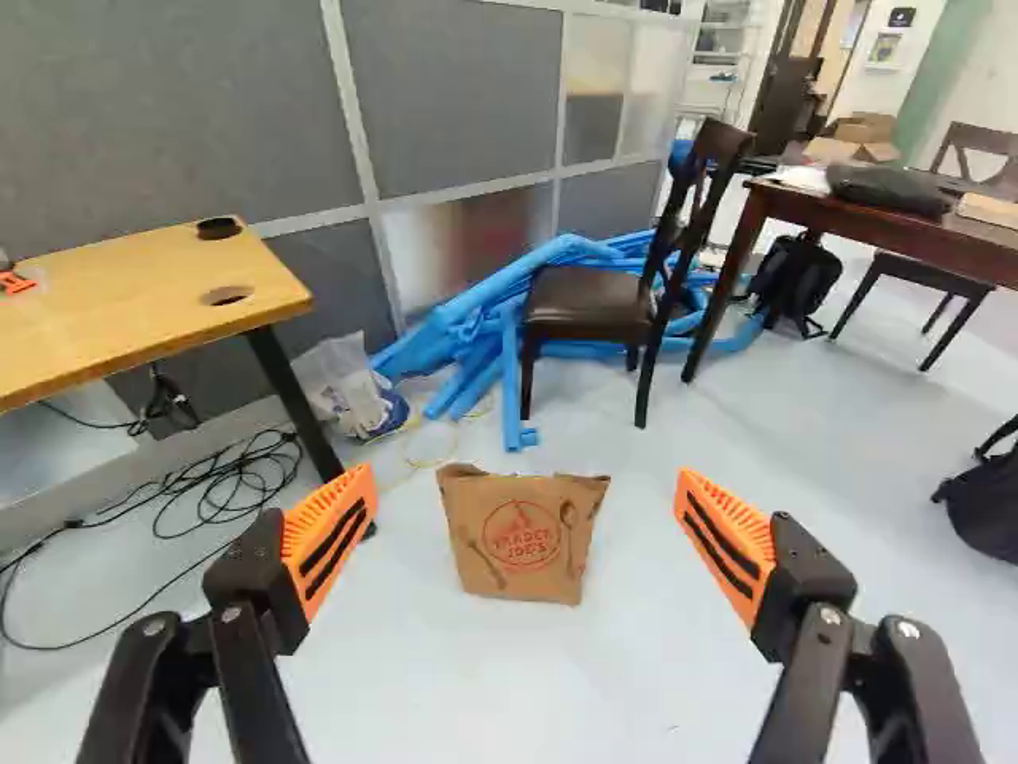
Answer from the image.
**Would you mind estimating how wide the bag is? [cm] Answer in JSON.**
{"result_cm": 33.0}

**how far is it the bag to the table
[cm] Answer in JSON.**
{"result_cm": 81.7}

